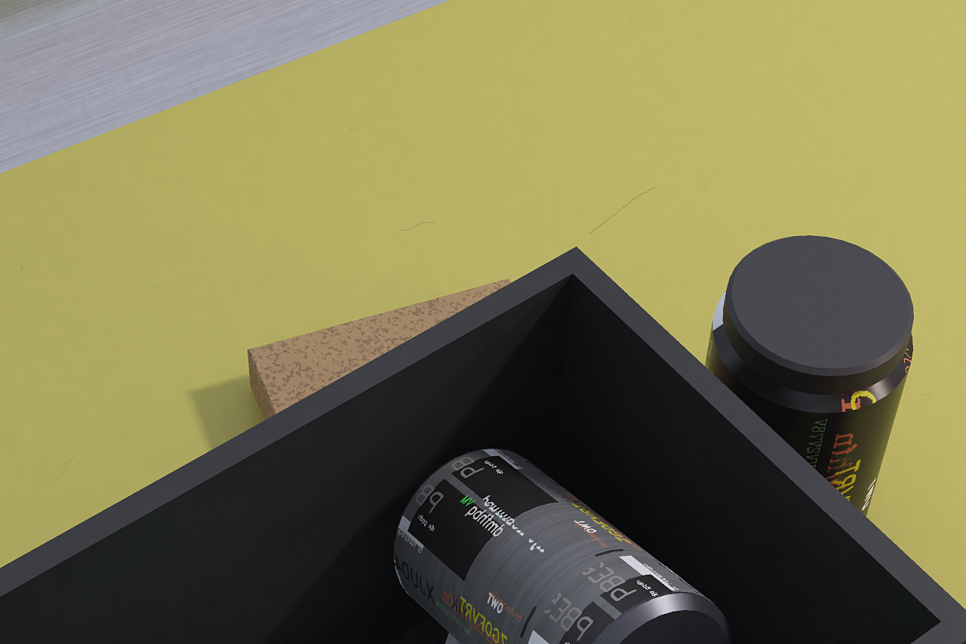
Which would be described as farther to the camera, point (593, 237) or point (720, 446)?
point (593, 237)

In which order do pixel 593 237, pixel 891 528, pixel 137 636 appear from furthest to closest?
pixel 593 237 → pixel 891 528 → pixel 137 636

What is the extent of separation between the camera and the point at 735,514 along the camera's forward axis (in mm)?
732

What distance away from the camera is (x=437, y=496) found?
748mm

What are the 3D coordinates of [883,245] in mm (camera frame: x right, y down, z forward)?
(189, -36, 996)

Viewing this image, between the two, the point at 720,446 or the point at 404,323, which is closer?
the point at 720,446

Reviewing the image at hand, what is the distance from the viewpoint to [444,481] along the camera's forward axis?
29.56 inches

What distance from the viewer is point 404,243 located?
3.237ft

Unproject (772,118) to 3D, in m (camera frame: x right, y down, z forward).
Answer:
(0.144, -0.102, 1.050)

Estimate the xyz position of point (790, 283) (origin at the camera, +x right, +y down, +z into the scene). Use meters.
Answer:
(0.117, -0.015, 0.801)

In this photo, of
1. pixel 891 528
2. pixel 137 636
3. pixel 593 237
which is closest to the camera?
pixel 137 636

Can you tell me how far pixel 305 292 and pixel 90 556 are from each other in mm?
312

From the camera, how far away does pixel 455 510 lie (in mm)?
738

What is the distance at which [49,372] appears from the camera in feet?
3.046

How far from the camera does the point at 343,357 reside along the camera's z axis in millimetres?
906

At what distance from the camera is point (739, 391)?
2.619ft

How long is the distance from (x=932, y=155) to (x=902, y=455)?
0.623ft

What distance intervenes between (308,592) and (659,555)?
0.435 ft

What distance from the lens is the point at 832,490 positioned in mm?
688

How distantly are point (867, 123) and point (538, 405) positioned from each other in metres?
0.335

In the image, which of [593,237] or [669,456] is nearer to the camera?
[669,456]

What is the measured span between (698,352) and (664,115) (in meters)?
0.154

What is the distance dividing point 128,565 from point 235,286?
0.970ft
